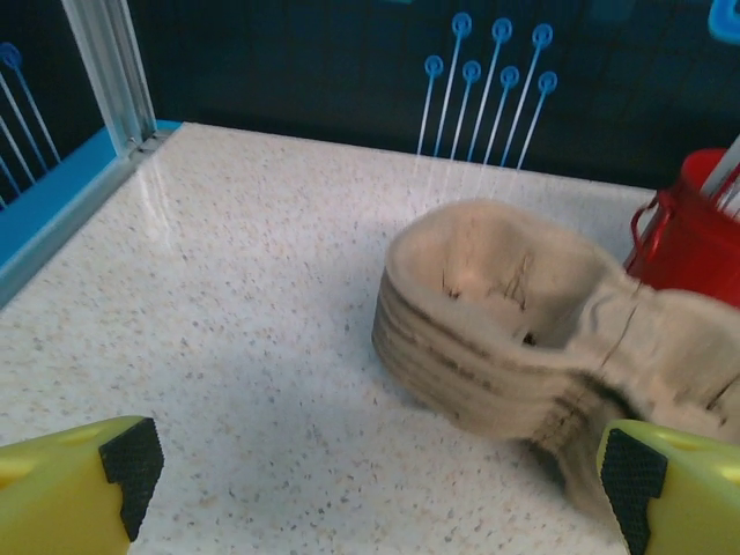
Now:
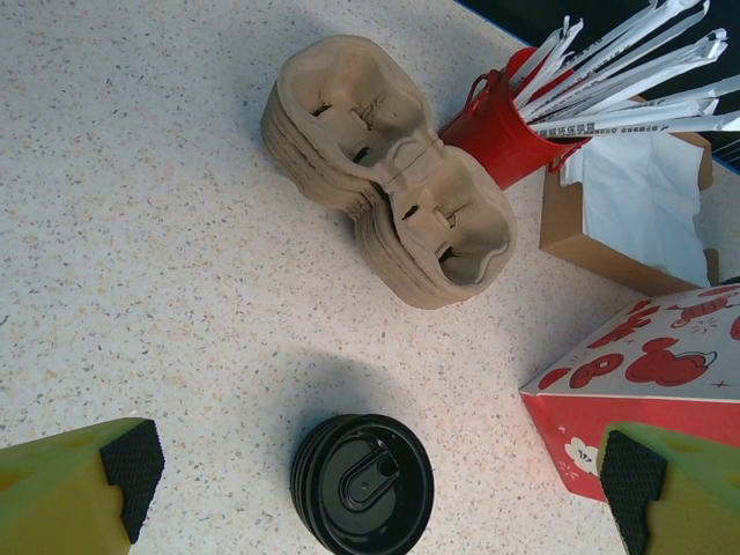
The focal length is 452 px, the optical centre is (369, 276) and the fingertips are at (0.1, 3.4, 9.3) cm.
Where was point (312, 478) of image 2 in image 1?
out of view
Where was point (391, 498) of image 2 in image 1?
out of view
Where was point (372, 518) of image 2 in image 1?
out of view
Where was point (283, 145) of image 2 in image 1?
[414, 355]
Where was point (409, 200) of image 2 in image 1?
[645, 391]
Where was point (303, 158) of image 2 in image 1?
[449, 367]
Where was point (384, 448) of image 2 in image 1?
out of view
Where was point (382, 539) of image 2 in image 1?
out of view
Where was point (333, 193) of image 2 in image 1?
[509, 412]
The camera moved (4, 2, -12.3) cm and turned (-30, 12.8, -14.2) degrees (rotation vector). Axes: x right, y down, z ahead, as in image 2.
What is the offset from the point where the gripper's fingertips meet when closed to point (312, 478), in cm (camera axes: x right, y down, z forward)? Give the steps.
Same point in image 1: out of view, so can't triangulate
Estimated depth ≈ 28.0 cm
Right of the camera = (x − centre x) × depth ÷ focal length = (312 − 369) × 28.0 ÷ 452 = -3.5 cm
Down from the camera = (y − centre y) × depth ÷ focal length = (478 − 276) × 28.0 ÷ 452 = 12.5 cm
From the fingertips = (right, down, depth) − fingertips = (-3.5, 12.5, 28.0) − (0.1, 3.4, 9.3) = (-3.6, 9.1, 18.7) cm
Would the fingertips close on that exact spot? no
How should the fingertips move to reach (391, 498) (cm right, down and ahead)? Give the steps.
Same point in image 1: out of view, so can't triangulate
Estimated depth ≈ 31.6 cm
Right of the camera ≈ 1.5 cm
Down from the camera ≈ 15.7 cm
From the fingertips = (right, down, depth) − fingertips = (1.5, 15.7, 31.6) − (0.1, 3.4, 9.3) = (1.4, 12.3, 22.3) cm
Would the fingertips close on that exact spot? no
